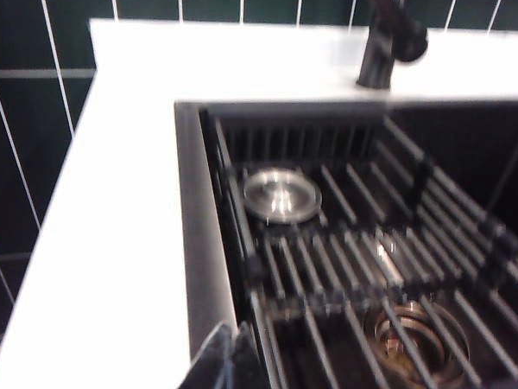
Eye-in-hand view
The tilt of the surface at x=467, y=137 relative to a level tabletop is 89°.
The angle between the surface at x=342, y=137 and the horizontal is 87°.
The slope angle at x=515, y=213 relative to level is 87°.
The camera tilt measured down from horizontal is 35°.
